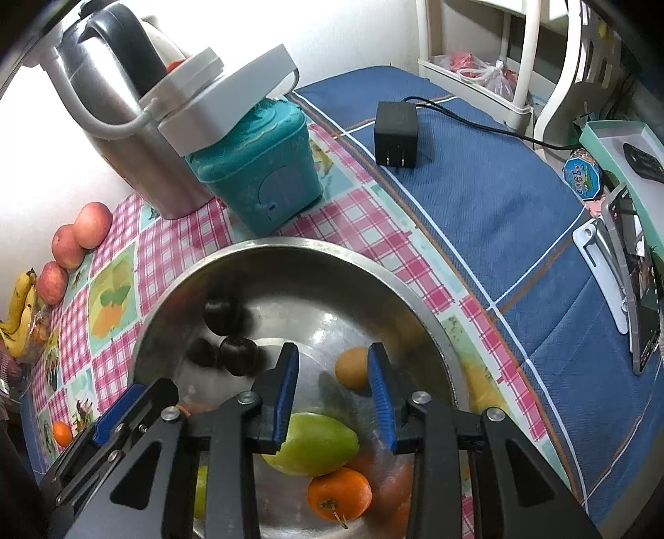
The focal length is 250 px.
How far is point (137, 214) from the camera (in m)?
0.273
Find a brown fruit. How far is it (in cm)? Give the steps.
Pixel: (352, 367)
Edges: (350, 389), (351, 348)
Size in the image = √((351 - 350)² + (389 - 348)²) = 41 px
Actual size ≈ 2.4 cm
Depth = focal length · actual size / size in the image = 250 · 2.4 / 41 = 14.6 cm
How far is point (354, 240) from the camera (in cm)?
19.0
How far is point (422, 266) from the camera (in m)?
0.172
